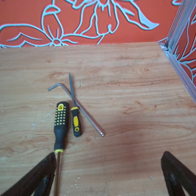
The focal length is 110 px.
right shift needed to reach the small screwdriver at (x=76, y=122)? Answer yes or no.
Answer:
No.
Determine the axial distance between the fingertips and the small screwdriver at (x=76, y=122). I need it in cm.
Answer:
11.6 cm.
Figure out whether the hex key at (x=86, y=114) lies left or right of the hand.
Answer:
Left.
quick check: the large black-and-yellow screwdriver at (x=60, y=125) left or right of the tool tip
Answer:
Left.
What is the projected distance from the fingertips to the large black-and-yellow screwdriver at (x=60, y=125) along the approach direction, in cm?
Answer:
10.3 cm.
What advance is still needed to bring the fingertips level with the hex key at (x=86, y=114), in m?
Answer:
0.139 m.
